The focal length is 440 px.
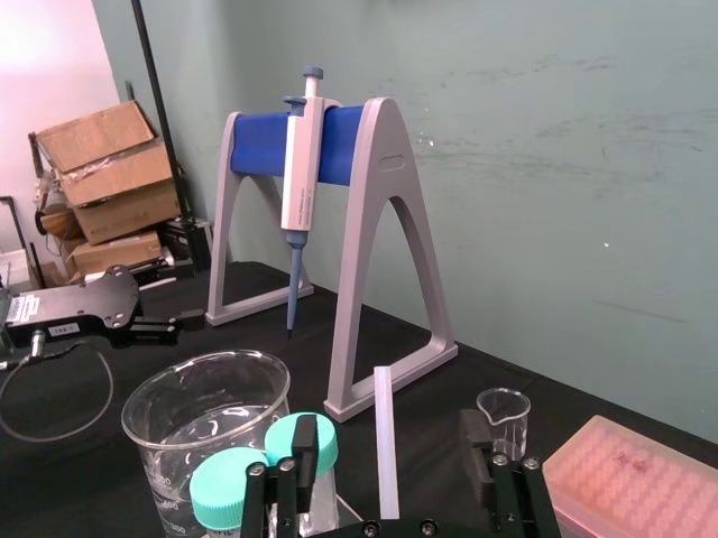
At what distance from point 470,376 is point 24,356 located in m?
0.392

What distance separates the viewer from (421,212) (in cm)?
40.5

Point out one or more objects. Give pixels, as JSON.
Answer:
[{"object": "rod", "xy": [387, 437]}]

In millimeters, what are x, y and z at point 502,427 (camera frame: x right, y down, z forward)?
(100, 110, 319)

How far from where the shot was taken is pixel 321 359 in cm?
50.6

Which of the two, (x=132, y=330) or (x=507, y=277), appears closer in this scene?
(x=132, y=330)

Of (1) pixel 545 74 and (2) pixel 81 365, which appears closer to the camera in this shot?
(2) pixel 81 365

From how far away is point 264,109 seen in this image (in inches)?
47.09

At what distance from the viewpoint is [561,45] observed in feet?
1.897

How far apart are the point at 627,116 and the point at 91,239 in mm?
1785

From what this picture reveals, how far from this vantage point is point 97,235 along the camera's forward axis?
1688 mm

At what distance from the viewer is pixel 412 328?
0.550 m

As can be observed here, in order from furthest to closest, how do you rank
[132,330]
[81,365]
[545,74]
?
[545,74], [81,365], [132,330]

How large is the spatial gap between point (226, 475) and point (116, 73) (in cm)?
258.2

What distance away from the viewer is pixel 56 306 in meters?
0.366

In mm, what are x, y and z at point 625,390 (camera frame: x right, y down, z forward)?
(389, 170, 650)

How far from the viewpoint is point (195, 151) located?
166.0cm

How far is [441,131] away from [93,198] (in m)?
1.393
